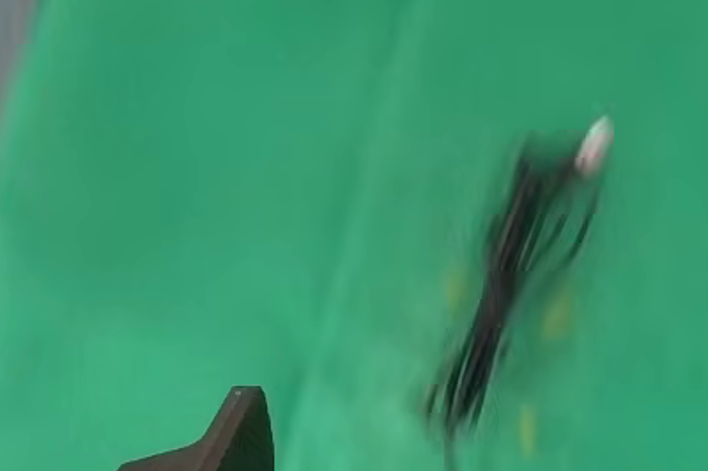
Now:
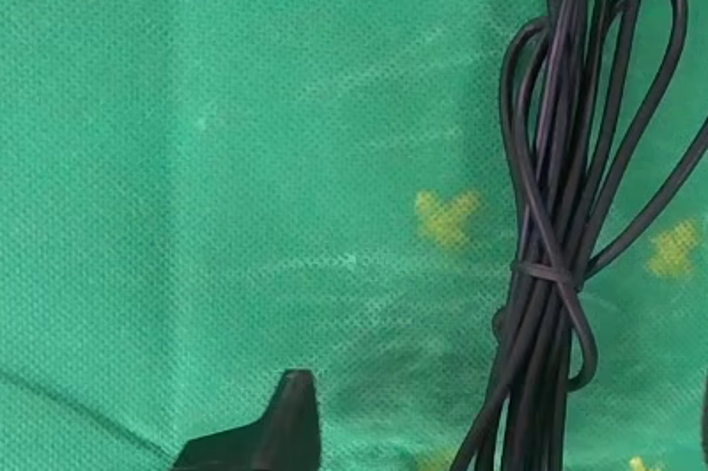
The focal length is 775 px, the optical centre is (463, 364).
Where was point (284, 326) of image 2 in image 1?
[379, 312]
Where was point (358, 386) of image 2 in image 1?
[406, 348]
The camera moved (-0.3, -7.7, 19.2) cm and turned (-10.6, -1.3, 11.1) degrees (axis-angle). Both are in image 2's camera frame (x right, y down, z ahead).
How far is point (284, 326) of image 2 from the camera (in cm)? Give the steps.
Match in image 1: (379, 312)
Lens distortion: small
With the camera's turn undone = (379, 312) rotated by (10.6, 1.3, -11.1) degrees = (372, 182)
Disparity in y = 182 - 326 = -144 px
Pixels from centre = 182 - 364 = -182 px
Depth = (focal length * move down - pixels from centre * move ahead) / disparity = (775 * (-7.7) - (-182) * 19.2) / (-144) = (-5967.5 - (-3494.4)) / (-144) = -2473.1 / (-144) = 17.2 cm
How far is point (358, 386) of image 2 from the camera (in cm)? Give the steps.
Match in image 1: (406, 348)
Lens distortion: small
With the camera's turn undone = (406, 348) rotated by (10.6, 1.3, -11.1) degrees = (407, 213)
Disparity in y = 213 - 386 = -173 px
Pixels from centre = 213 - 364 = -151 px
Depth = (focal length * move down - pixels from centre * move ahead) / disparity = (775 * (-7.7) - (-151) * 19.2) / (-173) = (-5967.5 - (-2899.2)) / (-173) = -3068.3 / (-173) = 17.7 cm
